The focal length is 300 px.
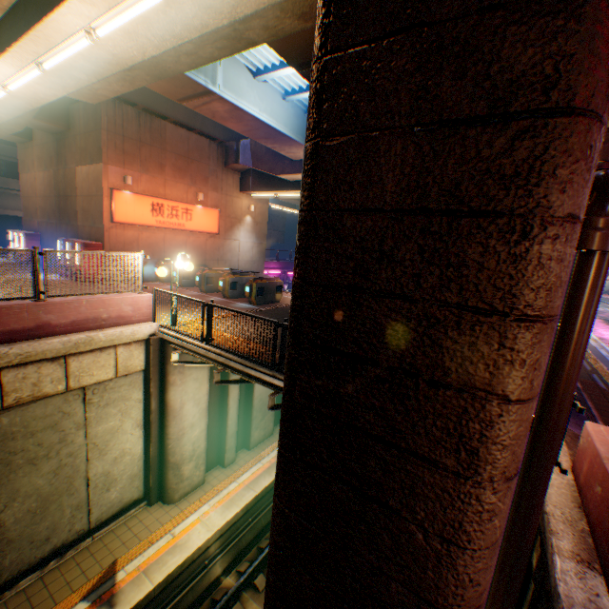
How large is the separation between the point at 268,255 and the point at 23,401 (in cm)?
5795

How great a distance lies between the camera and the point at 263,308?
13.3m

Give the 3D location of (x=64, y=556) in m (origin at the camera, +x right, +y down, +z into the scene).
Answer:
(-6.62, 6.94, 8.39)

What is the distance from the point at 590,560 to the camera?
9.86ft

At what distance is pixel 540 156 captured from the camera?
119cm

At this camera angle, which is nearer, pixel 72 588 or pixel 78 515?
pixel 72 588

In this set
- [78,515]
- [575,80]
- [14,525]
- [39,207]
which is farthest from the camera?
[39,207]

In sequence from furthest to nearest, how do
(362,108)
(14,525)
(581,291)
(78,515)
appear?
1. (78,515)
2. (14,525)
3. (581,291)
4. (362,108)

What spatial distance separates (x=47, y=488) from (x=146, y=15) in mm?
10675

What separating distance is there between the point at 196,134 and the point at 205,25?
17.5 metres

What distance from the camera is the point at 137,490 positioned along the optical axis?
10.1 metres

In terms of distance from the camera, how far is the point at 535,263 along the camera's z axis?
1.25m

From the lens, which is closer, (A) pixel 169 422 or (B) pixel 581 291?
(B) pixel 581 291

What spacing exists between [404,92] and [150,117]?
62.5 feet

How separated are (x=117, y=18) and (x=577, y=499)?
9.67 metres

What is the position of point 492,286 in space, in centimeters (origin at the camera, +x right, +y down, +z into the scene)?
(81, -8, 132)

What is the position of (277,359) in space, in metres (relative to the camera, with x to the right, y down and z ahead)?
(-0.68, 1.37, 7.62)

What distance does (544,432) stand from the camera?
2406 millimetres

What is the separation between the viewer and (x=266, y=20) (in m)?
5.57

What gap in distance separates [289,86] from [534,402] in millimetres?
14726

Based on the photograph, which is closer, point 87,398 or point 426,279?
point 426,279

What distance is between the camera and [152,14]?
4.82m

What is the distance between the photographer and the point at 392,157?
150cm
